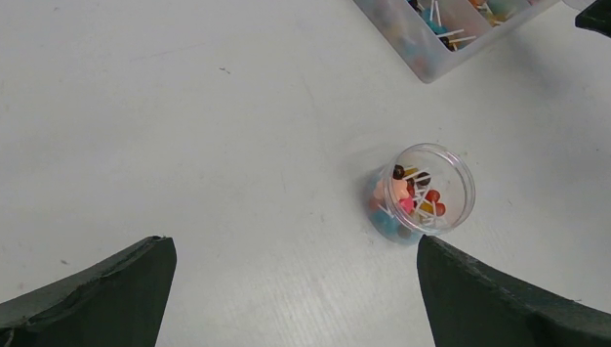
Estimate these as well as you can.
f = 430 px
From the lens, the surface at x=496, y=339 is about 9 centimetres away.
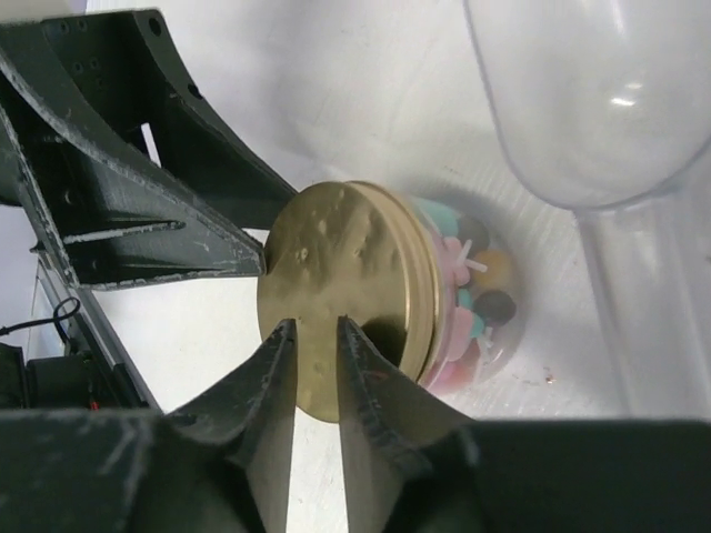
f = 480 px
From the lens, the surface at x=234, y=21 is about 33 centimetres away.
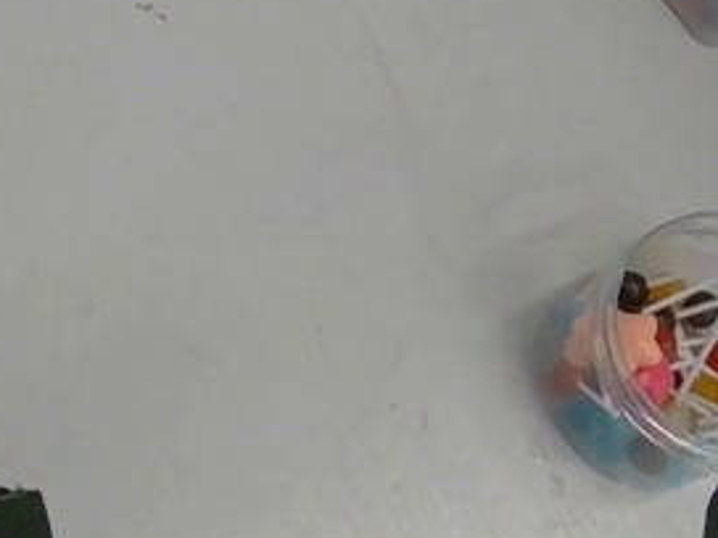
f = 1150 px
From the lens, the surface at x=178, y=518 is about 37 centimetres away.
